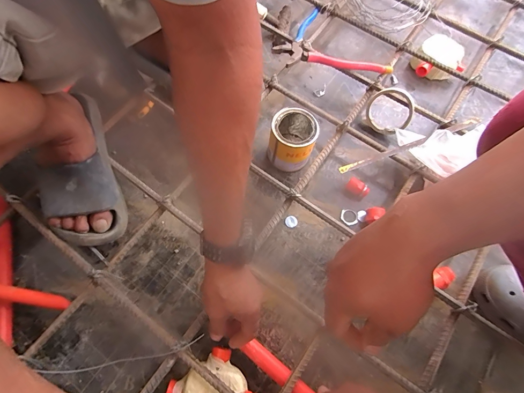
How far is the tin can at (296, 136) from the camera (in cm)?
56.9
